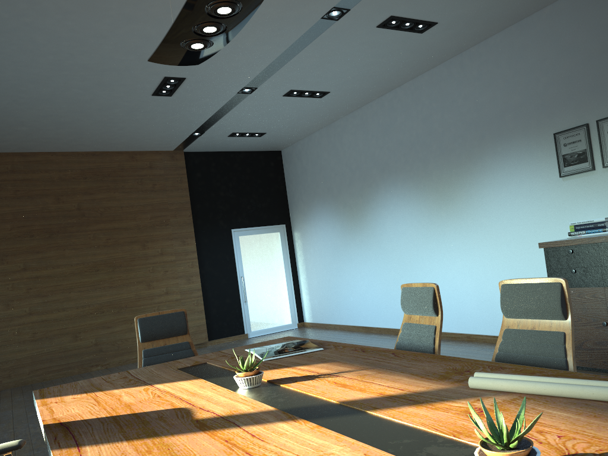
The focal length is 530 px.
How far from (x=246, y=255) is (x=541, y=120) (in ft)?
20.3

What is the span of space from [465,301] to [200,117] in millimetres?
4677

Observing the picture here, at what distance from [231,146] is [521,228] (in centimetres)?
582

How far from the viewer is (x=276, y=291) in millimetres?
10728

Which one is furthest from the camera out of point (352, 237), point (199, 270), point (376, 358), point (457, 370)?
point (199, 270)

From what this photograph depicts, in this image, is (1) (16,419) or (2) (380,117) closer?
(1) (16,419)

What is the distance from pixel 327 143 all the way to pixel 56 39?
5.36 m

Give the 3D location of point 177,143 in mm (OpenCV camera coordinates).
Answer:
(-2247, -1920, 9324)

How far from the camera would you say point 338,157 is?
9.26 meters

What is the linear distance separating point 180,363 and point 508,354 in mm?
2047

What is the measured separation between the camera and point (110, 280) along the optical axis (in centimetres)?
904

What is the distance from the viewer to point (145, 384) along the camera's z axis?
9.61 ft

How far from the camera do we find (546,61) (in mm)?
5691

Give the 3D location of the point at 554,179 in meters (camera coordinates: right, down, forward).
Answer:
(2.74, -0.80, 5.76)

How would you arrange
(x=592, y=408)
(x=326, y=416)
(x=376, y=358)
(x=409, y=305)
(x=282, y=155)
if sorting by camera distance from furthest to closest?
(x=282, y=155), (x=409, y=305), (x=376, y=358), (x=326, y=416), (x=592, y=408)

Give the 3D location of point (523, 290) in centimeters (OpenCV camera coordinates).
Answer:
(112, 20, 270)

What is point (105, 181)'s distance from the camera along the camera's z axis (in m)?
9.13

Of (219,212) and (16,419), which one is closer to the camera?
(16,419)

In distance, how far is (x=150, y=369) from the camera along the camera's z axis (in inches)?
135

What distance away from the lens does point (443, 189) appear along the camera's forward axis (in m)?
7.19

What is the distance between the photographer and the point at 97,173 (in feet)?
29.8

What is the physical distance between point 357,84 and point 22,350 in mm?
6564

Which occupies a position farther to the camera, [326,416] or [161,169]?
[161,169]
